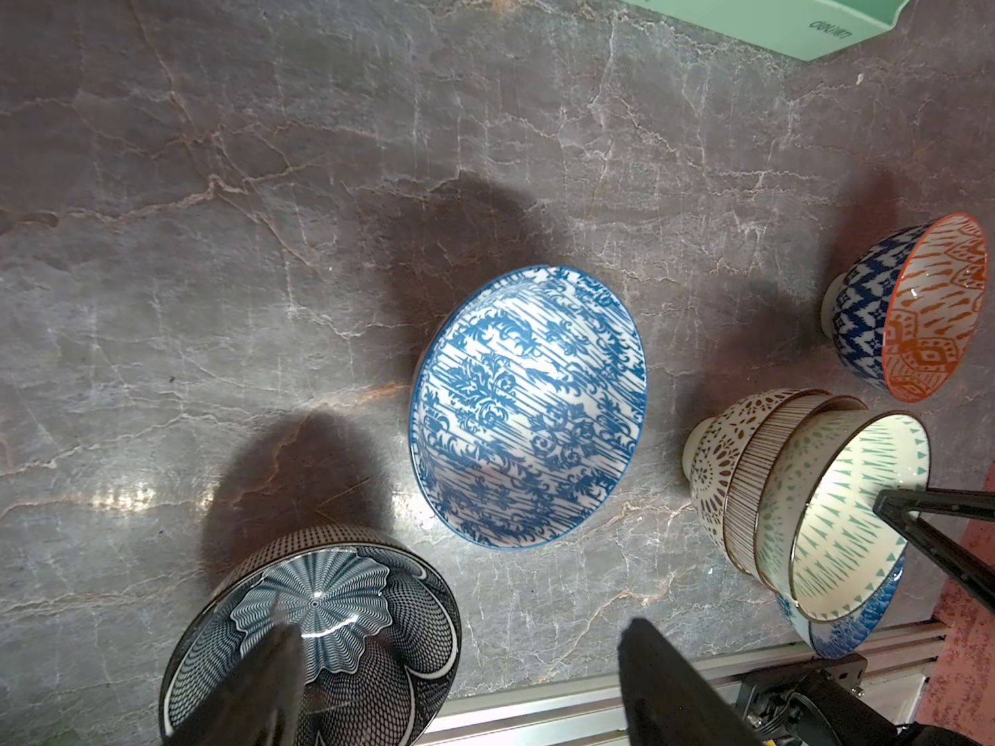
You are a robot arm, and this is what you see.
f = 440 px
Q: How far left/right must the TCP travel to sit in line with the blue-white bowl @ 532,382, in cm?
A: right 3.9
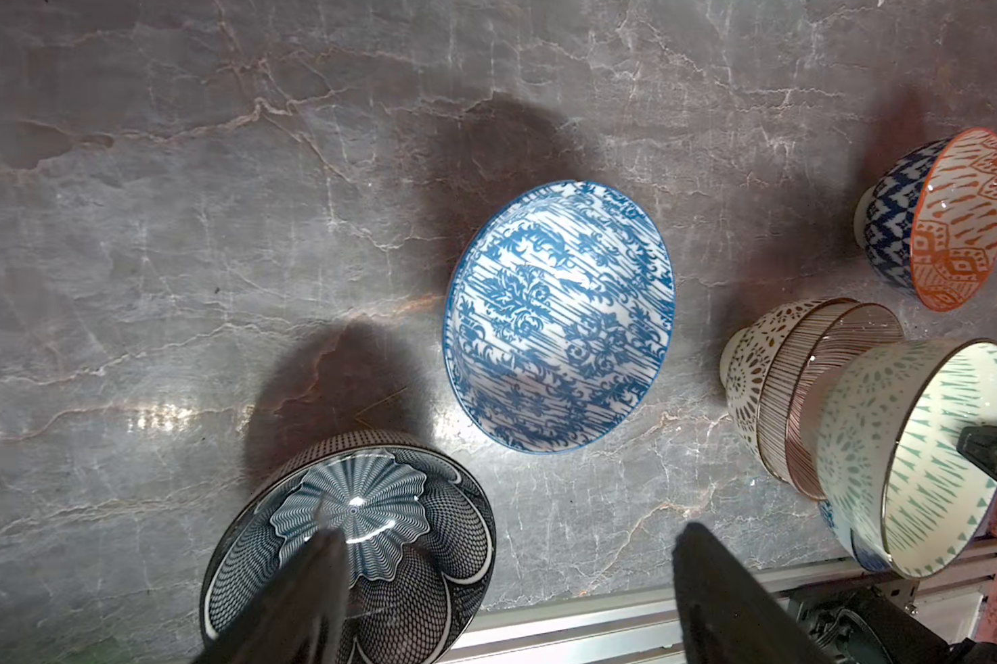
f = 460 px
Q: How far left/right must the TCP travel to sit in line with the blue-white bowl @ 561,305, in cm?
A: right 2.9
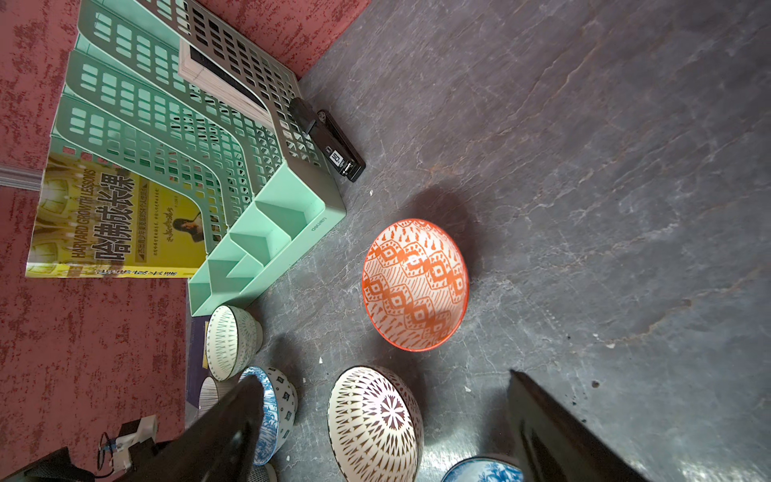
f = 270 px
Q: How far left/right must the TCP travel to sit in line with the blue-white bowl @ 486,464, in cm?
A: right 8.4
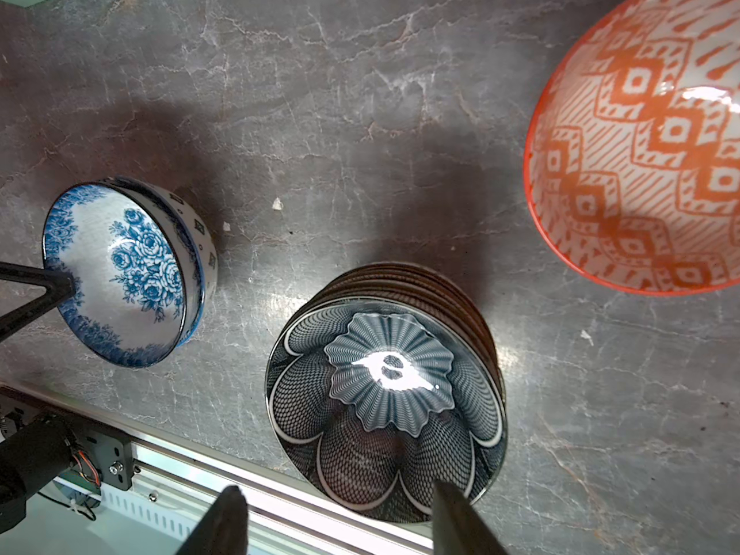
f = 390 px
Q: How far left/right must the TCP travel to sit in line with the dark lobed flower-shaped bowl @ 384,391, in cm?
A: right 2.8
